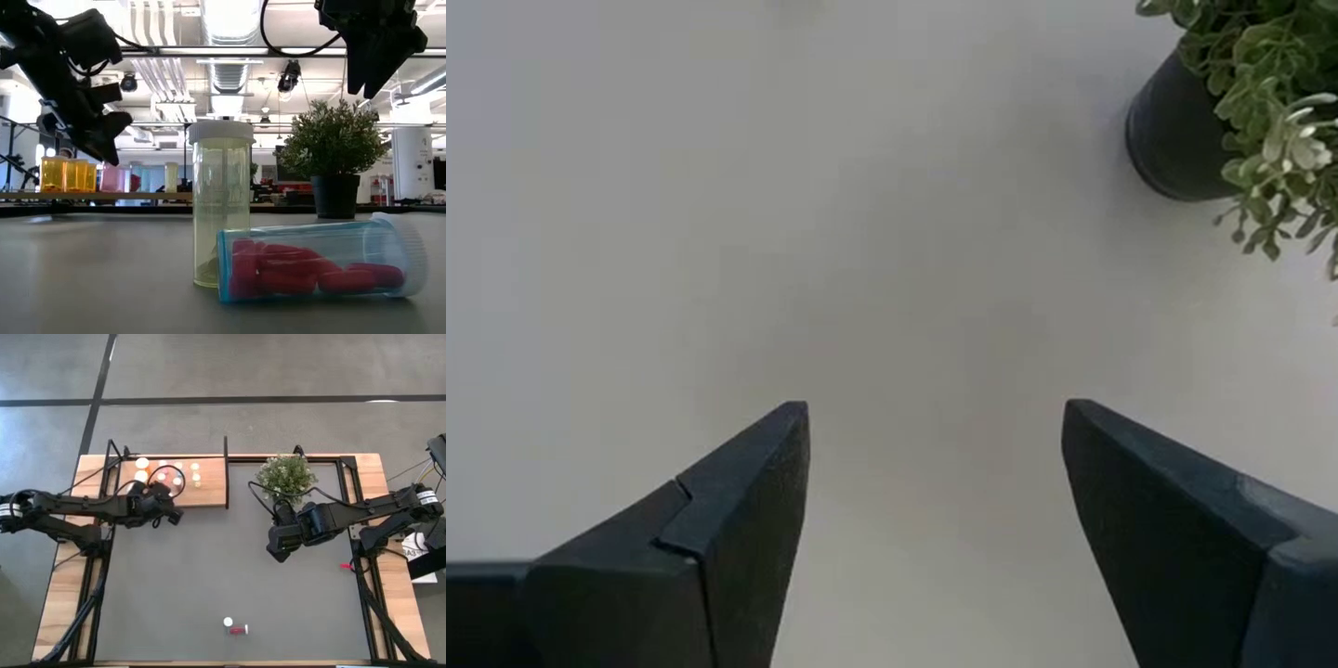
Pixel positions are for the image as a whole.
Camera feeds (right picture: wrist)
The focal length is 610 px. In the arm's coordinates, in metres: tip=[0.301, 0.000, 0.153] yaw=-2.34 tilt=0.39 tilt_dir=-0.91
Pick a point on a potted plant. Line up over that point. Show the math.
Potted plant: pixel (1306, 128)
Where the gripper would land: (899, 386)
Offset right in the picture ≈ 0.084 m
Offset up in the picture ≈ 0.066 m
Picture right, in the arm's axes = (cos(yaw), sin(yaw)) = (cos(-2.34), sin(-2.34)) = (-0.696, -0.718)
Picture up, in the arm's axes = (-sin(yaw), cos(yaw)) = (0.718, -0.696)
Move = offset right × picture right + offset up × picture up = 0.084 × (-0.696, -0.718) + 0.066 × (0.718, -0.696) = (-0.011, -0.106) m
New position = tip + move = (0.301, 0.000) + (-0.011, -0.106) = (0.290, -0.106) m
Distance to move = √((-0.011)² + (-0.106)²) = 0.107 m
Lined up to begin with (within 0.02 m)? 0.107 ≥ 0.02, so no
